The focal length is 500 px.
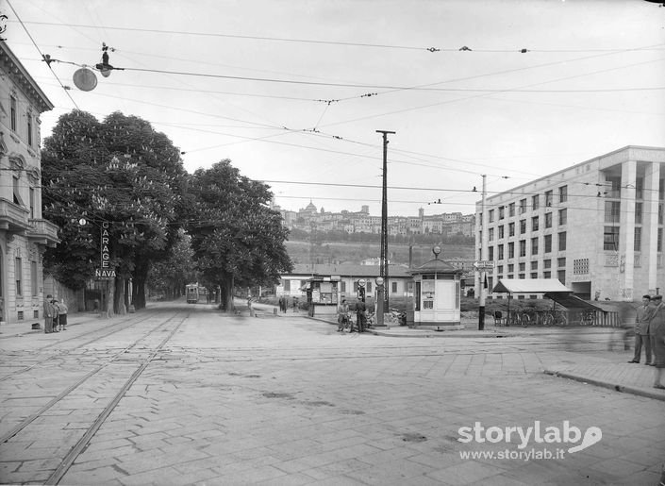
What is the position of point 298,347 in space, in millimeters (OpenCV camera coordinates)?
(-1099, 3389, 16250)

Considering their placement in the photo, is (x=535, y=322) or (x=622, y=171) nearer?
(x=535, y=322)

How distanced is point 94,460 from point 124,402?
2.75 metres

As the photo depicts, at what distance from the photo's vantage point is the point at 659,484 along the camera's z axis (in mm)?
4020

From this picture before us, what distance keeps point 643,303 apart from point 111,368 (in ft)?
41.0

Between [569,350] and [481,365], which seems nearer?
[481,365]

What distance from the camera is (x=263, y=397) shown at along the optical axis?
794 centimetres

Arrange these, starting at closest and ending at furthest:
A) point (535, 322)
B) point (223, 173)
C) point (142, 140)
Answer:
point (535, 322), point (142, 140), point (223, 173)

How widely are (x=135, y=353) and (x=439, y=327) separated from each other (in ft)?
48.2

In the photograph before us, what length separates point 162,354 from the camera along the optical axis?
13.7m

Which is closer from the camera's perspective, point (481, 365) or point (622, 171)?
point (481, 365)

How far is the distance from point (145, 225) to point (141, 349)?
22.4m

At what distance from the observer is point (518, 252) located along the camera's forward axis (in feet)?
220

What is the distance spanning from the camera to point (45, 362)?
469 inches

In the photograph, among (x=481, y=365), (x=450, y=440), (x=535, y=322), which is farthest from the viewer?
(x=535, y=322)

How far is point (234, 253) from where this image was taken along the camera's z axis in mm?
42000

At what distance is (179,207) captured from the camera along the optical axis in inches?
1642

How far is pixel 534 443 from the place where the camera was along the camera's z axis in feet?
18.4

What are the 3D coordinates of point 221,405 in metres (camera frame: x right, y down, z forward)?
(-1.63, 2.38, 7.36)

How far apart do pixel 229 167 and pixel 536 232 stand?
3866 centimetres

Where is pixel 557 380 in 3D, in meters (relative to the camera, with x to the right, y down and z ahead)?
(4.41, 2.69, 9.81)

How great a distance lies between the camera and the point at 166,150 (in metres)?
39.7

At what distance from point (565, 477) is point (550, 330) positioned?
23232 mm
